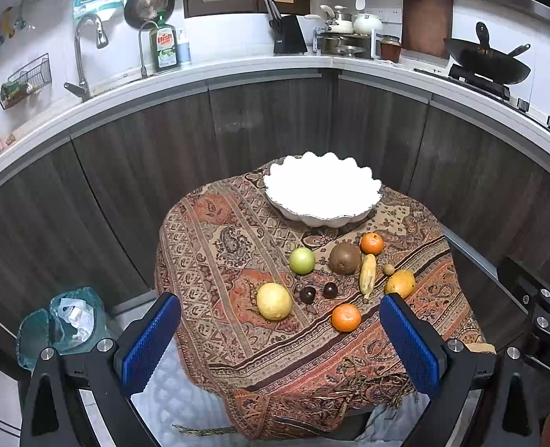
<question>Can you estimate how far the curved kitchen counter seen at (x=244, y=73) is from the kiwi seen at (x=345, y=258)? Round it.</question>
<answer>About 56 cm.</answer>
<question>Tell me which of the surface at (x=193, y=86) and the lemon seen at (x=274, y=301) is more distant from the lens.</question>
<answer>That would be the surface at (x=193, y=86).</answer>
<question>Depth of the surface at (x=356, y=132) from the viewer? Round it.</question>
<answer>Looks like 75 cm.</answer>
<question>What is the direct line distance between the patterned cloth seen at (x=220, y=257) and the green apple seen at (x=301, y=260)? Round it.</question>
<answer>~16 cm</answer>
<question>The mango seen at (x=400, y=283) to the empty white scalloped bowl seen at (x=322, y=195), how far? Round it.</question>
<answer>Roughly 32 cm in a straight line.</answer>
<question>Estimate the camera's range to the patterned cloth seen at (x=220, y=257). Round it.</question>
<answer>It's 47 cm away.</answer>
<question>Depth estimate for the curved kitchen counter seen at (x=244, y=73), please. Round it.</question>
<answer>It's roughly 59 cm from the lens.</answer>
